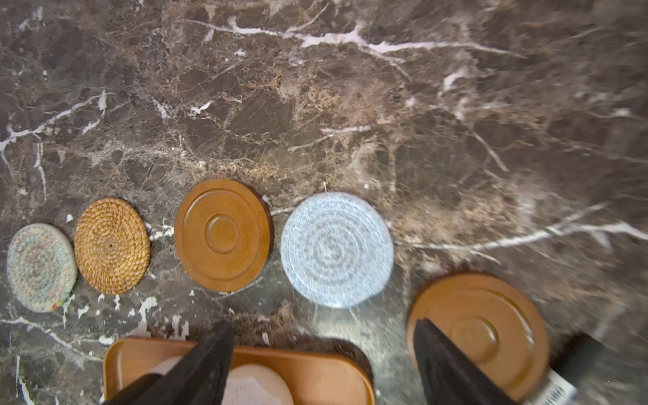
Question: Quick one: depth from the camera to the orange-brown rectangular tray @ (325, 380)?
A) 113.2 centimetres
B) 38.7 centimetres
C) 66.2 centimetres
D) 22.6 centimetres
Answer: D

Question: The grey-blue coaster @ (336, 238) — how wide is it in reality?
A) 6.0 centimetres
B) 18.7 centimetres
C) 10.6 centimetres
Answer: C

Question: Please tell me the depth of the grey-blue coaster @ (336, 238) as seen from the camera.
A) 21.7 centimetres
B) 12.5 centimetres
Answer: A

